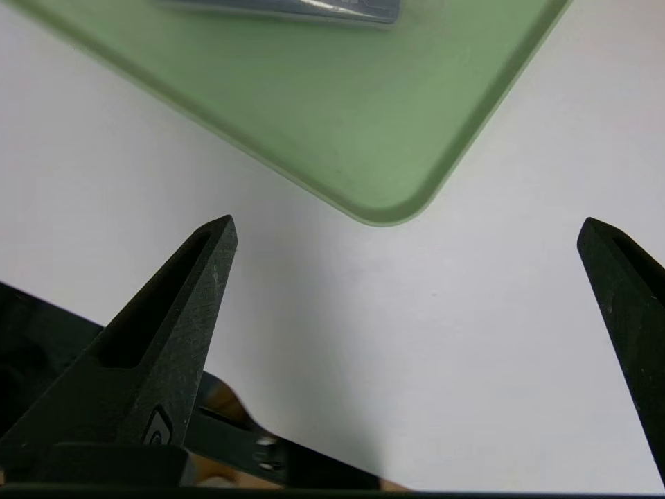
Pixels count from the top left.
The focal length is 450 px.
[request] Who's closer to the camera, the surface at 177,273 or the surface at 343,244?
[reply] The surface at 177,273.
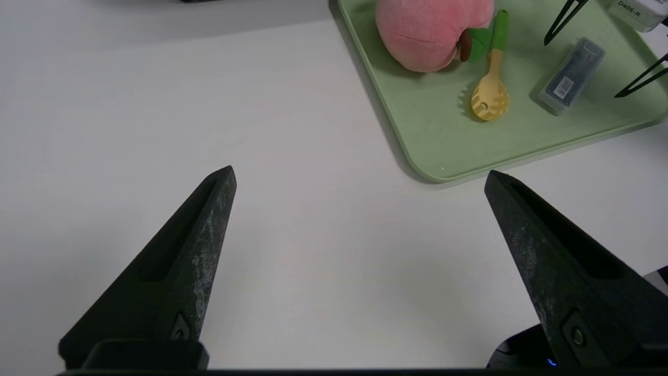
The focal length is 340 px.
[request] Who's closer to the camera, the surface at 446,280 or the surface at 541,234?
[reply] The surface at 541,234.
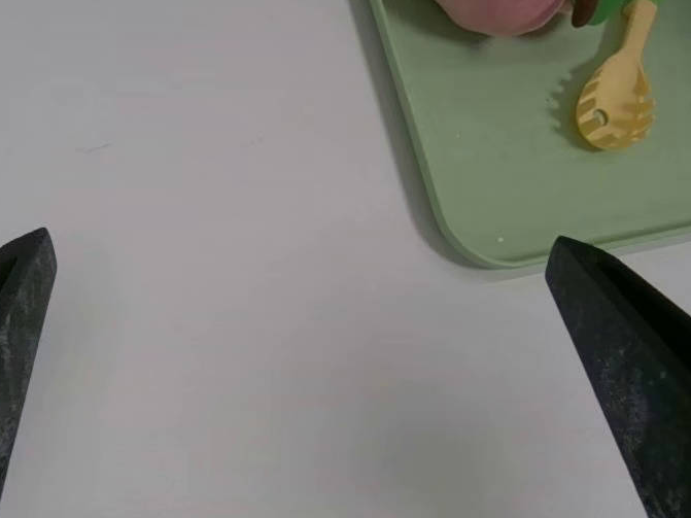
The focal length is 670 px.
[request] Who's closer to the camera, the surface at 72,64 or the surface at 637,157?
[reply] The surface at 72,64.
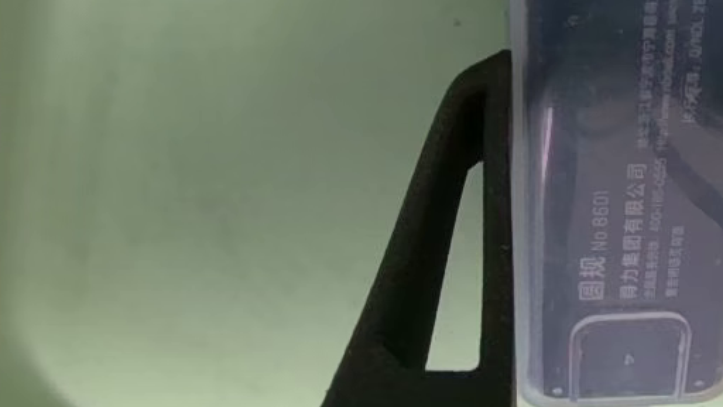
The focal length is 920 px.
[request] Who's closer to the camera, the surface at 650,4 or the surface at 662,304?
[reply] The surface at 650,4.
